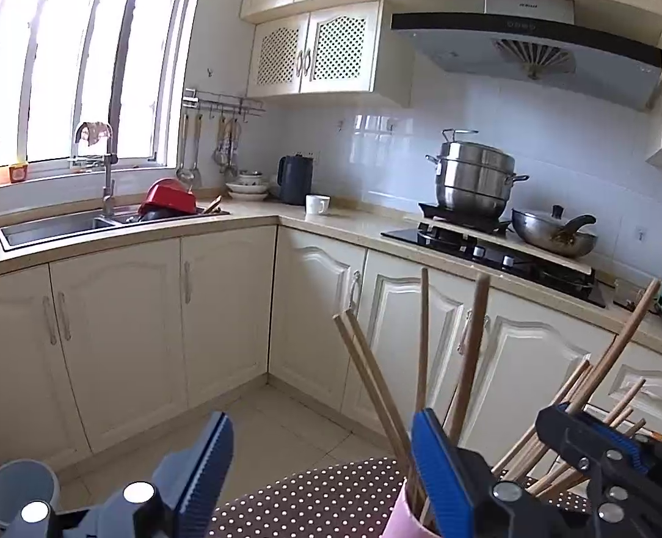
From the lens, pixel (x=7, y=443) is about 0.691 meters away.
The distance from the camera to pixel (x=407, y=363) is 1.199 meters.
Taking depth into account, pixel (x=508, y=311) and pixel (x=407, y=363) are 0.389 meters apart.
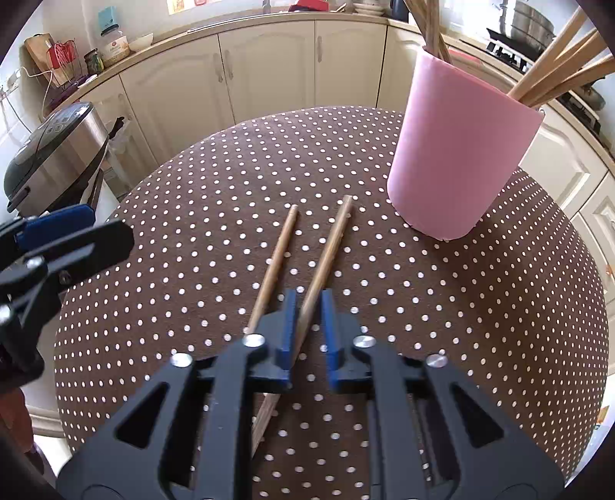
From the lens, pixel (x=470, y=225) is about 0.133 meters away.
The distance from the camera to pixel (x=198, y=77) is 0.731 meters.
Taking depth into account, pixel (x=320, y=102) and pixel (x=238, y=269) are 1.224 meters apart.
